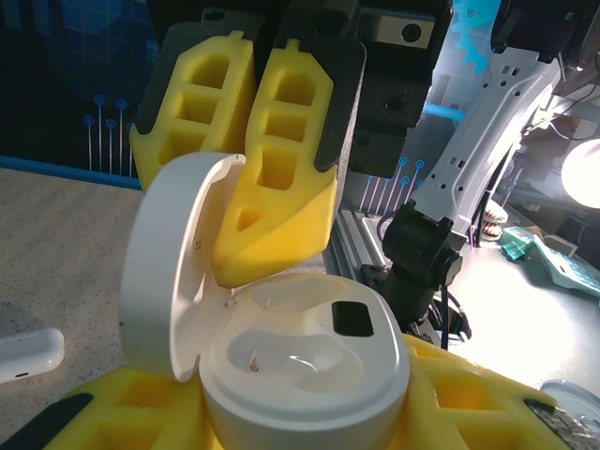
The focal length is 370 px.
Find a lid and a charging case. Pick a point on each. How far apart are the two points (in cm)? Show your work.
Lid: at (173, 302), depth ≈ 6.0 cm
Charging case: at (301, 352), depth ≈ 6.8 cm
Offset across the image ≈ 2.4 cm
Depth offset = 6.8 - 6.0 = 0.8 cm
Total distance = sqrt(offset across the image^2 + depth offset^2) = sqrt(2.4^2 + 0.8^2) = 2.5 cm
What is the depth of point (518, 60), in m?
0.367
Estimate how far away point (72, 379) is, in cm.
31.2
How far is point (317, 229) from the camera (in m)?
0.094
